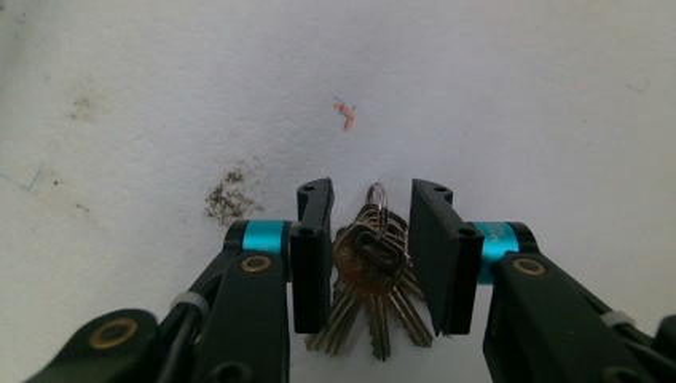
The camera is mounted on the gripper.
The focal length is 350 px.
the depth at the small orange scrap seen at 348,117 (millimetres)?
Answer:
130 mm.
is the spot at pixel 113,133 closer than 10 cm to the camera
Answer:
No.
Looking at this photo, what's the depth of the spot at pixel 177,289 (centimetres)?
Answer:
13.6 cm.
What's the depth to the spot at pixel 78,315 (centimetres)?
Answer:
14.0 cm.
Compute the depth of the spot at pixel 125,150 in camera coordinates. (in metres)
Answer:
0.137 m.
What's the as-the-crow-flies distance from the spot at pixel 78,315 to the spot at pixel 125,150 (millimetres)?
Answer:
70 mm.
